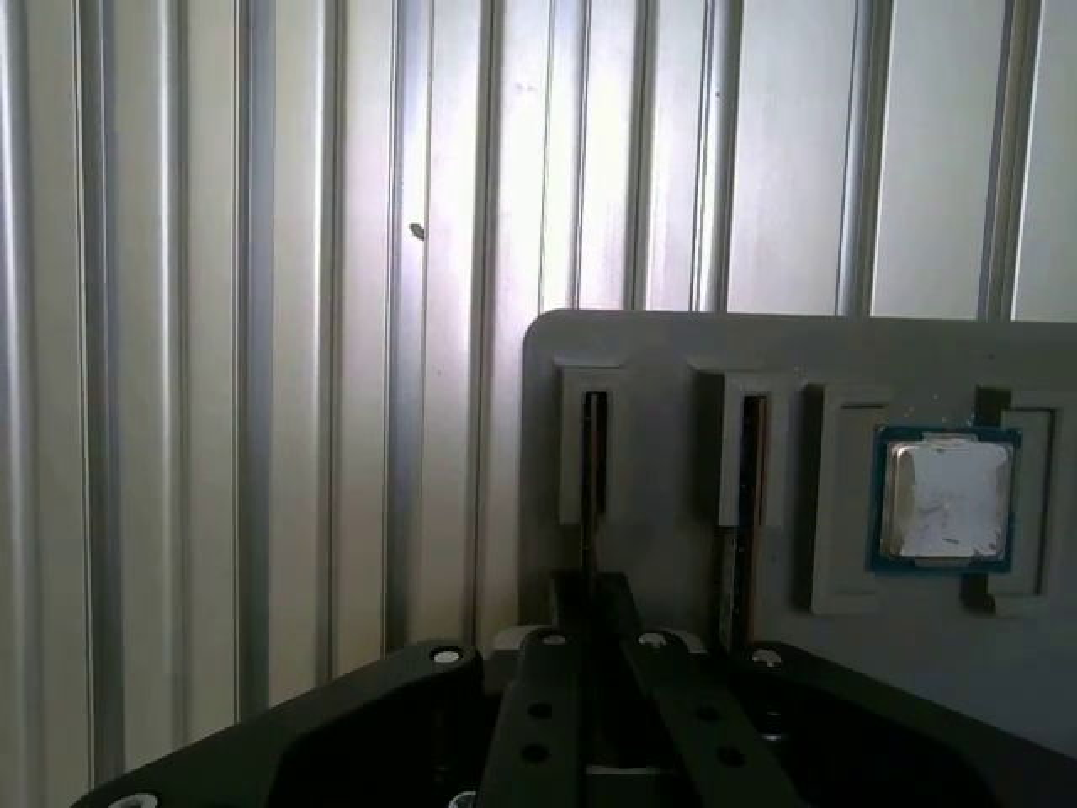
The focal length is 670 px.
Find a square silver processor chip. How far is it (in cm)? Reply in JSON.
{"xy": [948, 480], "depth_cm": 15.9}
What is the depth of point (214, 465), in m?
0.17
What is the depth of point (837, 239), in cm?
17.4
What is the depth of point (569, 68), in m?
0.17
